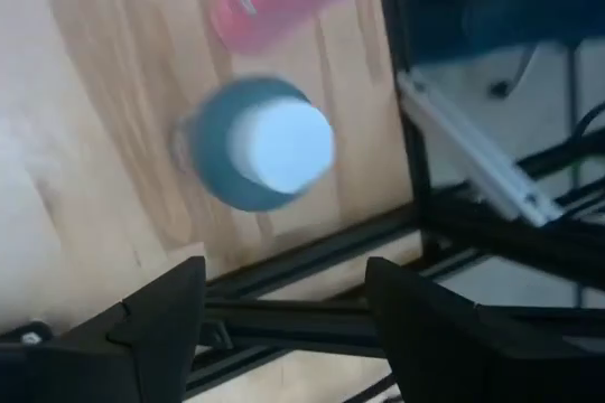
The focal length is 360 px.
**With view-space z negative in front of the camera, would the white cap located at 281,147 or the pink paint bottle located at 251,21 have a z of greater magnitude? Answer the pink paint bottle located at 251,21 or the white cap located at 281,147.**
the pink paint bottle

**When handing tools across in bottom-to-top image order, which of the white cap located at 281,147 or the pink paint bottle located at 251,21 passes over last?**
the pink paint bottle

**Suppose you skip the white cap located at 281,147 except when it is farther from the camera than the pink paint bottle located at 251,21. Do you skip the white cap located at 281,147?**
yes

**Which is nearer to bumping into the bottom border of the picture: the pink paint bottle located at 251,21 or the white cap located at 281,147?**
the white cap

